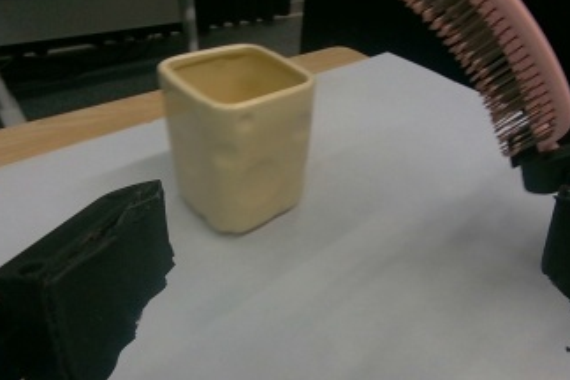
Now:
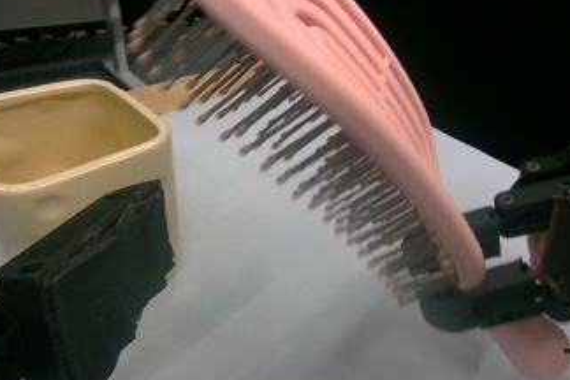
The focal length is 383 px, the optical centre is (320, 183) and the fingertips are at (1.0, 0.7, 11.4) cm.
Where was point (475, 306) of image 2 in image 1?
[563, 170]
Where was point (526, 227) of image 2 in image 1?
out of view
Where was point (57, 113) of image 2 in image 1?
[224, 69]
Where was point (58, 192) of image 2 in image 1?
[252, 112]
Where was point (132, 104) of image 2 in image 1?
[281, 60]
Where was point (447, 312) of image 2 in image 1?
[542, 175]
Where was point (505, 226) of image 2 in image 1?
out of view
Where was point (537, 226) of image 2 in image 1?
out of view
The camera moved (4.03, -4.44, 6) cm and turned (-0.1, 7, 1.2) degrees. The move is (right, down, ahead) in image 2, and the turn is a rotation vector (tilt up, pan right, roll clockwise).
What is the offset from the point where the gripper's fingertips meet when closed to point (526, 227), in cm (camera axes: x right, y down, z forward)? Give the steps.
Match in image 1: out of view, so can't triangulate
Depth by eye ≈ 16.2 cm
Right of the camera = (x - centre x) × depth / focal length = (526 - 320) × 16.2 / 383 = 8.7 cm
Down from the camera = (y - centre y) × depth / focal length = (227 - 183) × 16.2 / 383 = 1.9 cm
From the fingertips = (right, down, depth) - fingertips = (8.7, 1.9, 16.2) - (1.0, 0.7, 11.4) = (7.7, 1.2, 4.8) cm
Is that point where the fingertips would close? no
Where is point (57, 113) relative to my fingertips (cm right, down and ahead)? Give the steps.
Match in image 1: (224, 69)
Lens distortion: small
Corrected for the turn = (224, 69) rotated by (0.1, -7, -1.2) degrees = (170, 66)
Parallax in x = 170 - 57 = 113 px
Pixels from centre = 170 - 320 = -150 px
Depth = (focal length × move right - pixels from centre × move ahead) / parallax = (383 × 4.03 - (-150) × 6) / 113 = (1543.49 - (-900)) / 113 = 2443.49 / 113 = 21.6 cm
Right of the camera ≈ -15.0 cm
Down from the camera ≈ -4.0 cm
From the fingertips = (right, down, depth) - fingertips = (-15.0, -4.0, 21.6) - (1.0, 0.7, 11.4) = (-16.0, -4.7, 10.2) cm
Is that point where the fingertips would close? no
